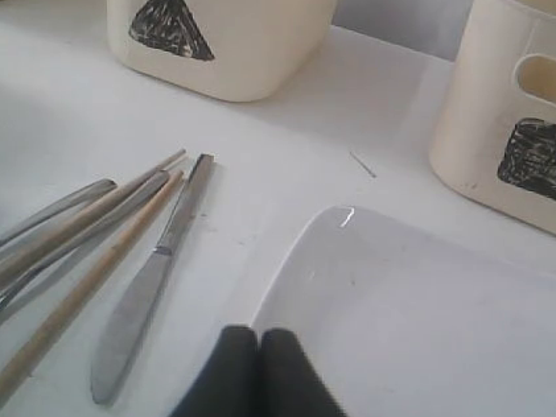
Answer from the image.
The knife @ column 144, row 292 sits 36.5 cm from the camera.
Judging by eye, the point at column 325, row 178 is 49.9 cm from the camera.
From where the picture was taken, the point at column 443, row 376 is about 35.5 cm away.
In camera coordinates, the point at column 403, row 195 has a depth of 49.7 cm.
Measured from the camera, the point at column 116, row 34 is 57.4 cm away.
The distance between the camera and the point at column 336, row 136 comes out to 55.9 cm.
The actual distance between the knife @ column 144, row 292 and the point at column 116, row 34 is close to 29.9 cm.
